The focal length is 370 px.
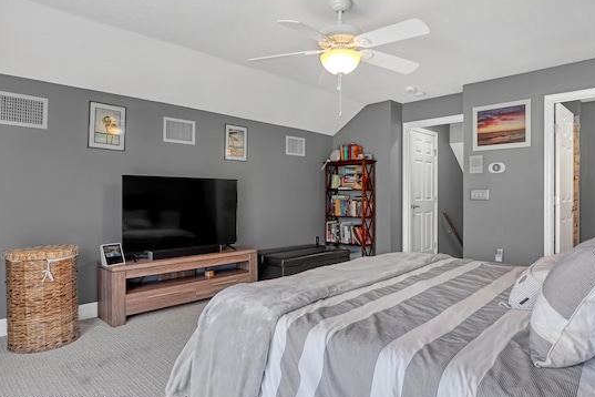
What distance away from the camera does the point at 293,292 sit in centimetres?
180

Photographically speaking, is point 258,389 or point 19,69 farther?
point 19,69

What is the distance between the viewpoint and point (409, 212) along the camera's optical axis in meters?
5.40

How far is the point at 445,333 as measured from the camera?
54.9 inches

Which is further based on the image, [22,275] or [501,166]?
[501,166]

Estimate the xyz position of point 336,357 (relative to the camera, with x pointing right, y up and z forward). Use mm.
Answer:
(141, -566, 1340)

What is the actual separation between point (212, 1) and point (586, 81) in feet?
11.9

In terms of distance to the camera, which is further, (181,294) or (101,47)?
(181,294)

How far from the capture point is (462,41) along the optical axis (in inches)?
124

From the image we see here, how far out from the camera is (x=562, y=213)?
3893mm

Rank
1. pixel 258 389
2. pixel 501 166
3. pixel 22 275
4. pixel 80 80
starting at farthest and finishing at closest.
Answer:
pixel 501 166 → pixel 80 80 → pixel 22 275 → pixel 258 389

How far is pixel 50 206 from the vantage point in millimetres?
3453

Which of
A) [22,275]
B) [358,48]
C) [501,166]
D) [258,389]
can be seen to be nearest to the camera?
[258,389]

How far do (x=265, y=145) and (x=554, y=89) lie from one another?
343 cm

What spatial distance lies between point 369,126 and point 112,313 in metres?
3.99

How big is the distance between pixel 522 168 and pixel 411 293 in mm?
2941

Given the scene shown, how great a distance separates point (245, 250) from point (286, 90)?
203 centimetres

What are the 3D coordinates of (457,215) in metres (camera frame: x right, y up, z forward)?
(2.82, -0.30, 6.44)

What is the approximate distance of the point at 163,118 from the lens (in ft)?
13.5

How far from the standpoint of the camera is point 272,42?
10.7 feet

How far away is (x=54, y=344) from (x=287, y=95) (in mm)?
3470

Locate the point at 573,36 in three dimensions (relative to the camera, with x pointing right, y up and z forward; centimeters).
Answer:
(233, 137, 299)

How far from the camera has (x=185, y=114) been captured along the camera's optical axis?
4302mm
